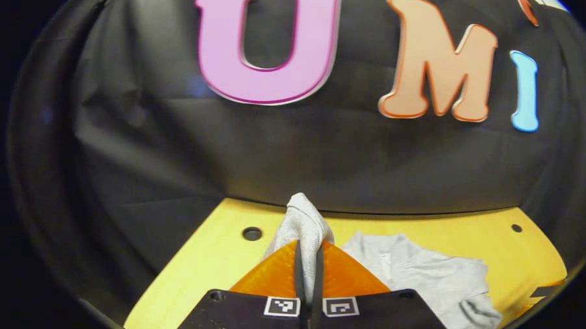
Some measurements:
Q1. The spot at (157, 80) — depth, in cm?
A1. approx. 37.1 cm

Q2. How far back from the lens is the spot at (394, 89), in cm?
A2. approx. 34.3 cm

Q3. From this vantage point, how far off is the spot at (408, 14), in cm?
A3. approx. 25.7 cm

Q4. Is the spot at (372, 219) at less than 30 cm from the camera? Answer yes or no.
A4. no

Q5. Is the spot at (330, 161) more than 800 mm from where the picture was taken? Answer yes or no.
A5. no

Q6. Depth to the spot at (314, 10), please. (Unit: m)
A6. approx. 0.274 m

